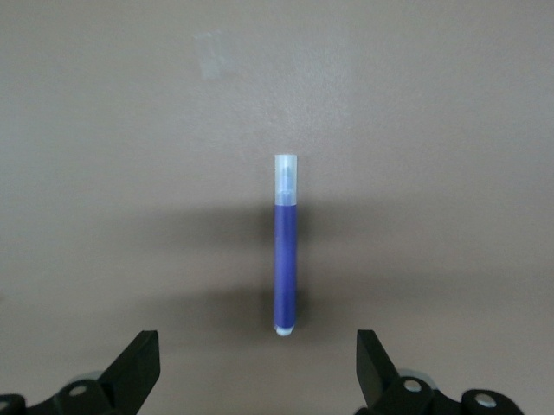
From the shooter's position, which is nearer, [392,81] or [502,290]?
[392,81]

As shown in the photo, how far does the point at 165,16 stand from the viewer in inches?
8.77

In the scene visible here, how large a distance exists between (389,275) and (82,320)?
23.5 centimetres

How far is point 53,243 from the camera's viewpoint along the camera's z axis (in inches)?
9.63

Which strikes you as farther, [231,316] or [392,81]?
[231,316]

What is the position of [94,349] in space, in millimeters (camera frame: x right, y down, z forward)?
(-143, 107, 257)

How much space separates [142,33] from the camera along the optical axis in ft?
0.735

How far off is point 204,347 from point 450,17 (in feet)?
0.965

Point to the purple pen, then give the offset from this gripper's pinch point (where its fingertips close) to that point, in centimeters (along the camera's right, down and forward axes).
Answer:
(286, 257), offset (1.5, -2.9, 7.8)

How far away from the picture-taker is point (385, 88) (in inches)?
9.07

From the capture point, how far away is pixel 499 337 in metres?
0.257

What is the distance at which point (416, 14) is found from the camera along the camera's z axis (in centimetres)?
22.3

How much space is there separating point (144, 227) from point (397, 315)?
0.655 feet

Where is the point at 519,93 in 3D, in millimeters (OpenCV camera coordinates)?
(167, -82, 231)

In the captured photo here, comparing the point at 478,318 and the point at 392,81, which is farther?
the point at 478,318

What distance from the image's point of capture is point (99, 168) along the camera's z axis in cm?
23.7

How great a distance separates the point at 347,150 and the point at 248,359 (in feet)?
0.574

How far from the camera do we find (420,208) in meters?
0.243
